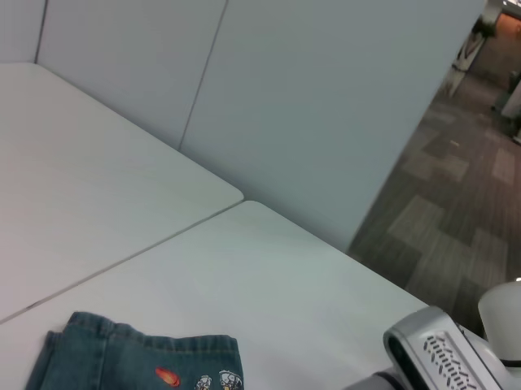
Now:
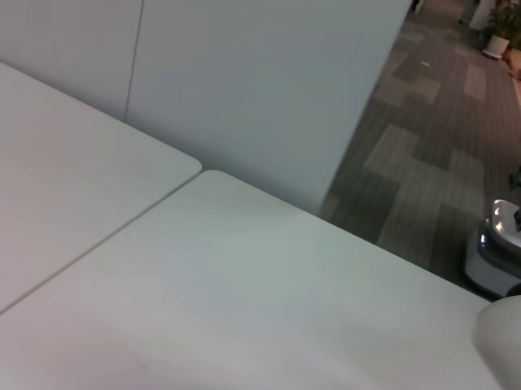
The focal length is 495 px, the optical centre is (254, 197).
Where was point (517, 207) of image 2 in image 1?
out of view
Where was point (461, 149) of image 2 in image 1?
[486, 228]
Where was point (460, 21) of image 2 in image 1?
[492, 108]
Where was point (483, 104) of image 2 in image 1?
[510, 187]
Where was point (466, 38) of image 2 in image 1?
[497, 124]
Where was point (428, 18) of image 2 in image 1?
[461, 101]
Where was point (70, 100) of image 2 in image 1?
[134, 127]
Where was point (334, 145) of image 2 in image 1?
[368, 188]
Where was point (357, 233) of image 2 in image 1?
hidden
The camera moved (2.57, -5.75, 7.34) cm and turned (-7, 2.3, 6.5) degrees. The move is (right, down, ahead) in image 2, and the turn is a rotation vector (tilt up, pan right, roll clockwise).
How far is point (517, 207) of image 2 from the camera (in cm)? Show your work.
In image 1: out of view, so can't triangulate
Depth ≈ 213.8 cm
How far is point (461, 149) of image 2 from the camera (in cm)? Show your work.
In image 1: (486, 228)
Lens distortion: small
Corrected for the turn = (486, 228) rotated by (7, -2.3, -6.5) degrees = (461, 143)
Parallax in y = 143 - 149 = -6 px, too small to triangulate
Depth ≈ 333.8 cm
